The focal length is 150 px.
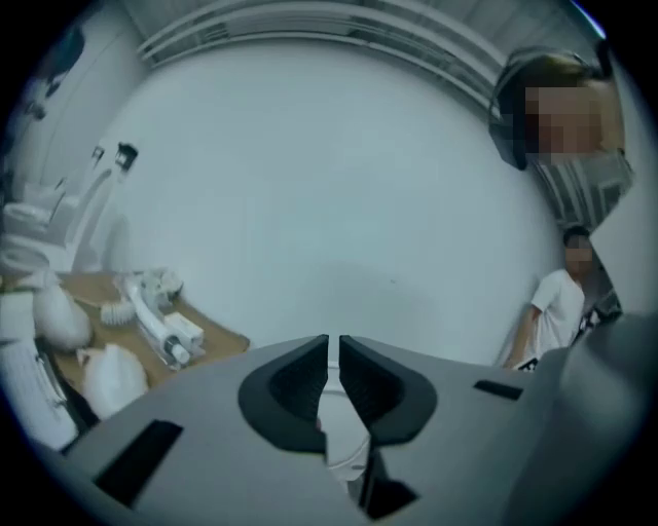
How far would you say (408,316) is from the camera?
519mm

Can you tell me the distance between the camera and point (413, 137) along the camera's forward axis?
56.8 cm

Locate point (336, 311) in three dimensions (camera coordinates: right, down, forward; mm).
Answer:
(16, 165, 501)

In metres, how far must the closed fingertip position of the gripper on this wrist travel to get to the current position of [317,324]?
0.418

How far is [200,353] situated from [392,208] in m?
0.762

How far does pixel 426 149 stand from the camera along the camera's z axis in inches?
22.41

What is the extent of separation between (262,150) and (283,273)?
502 millimetres

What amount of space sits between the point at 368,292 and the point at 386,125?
2.454 ft

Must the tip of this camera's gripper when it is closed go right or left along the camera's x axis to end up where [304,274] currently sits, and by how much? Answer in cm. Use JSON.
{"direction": "left", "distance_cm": 9.7}

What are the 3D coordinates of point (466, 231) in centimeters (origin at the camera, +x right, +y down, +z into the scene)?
(60.2, -13.8, 56.2)

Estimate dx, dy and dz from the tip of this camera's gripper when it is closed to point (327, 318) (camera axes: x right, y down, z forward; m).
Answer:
(-0.023, 0.136, 0.388)

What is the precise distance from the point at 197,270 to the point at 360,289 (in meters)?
0.600

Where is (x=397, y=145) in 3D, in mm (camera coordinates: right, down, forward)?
(286, -514, 556)

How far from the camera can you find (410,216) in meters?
0.540

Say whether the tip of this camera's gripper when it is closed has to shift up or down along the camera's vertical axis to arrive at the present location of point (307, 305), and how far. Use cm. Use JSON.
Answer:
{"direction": "down", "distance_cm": 9.0}

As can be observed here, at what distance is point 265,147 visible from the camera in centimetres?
51.4

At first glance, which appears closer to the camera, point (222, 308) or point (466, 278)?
point (222, 308)

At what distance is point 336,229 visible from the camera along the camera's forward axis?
51.6 cm

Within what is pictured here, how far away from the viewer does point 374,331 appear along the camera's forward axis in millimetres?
507

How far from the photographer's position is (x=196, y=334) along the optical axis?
32.4cm

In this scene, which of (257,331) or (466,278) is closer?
(257,331)

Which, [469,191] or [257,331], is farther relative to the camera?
[469,191]

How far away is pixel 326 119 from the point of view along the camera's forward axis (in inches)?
21.22

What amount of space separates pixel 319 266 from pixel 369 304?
0.214m

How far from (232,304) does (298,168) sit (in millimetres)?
544
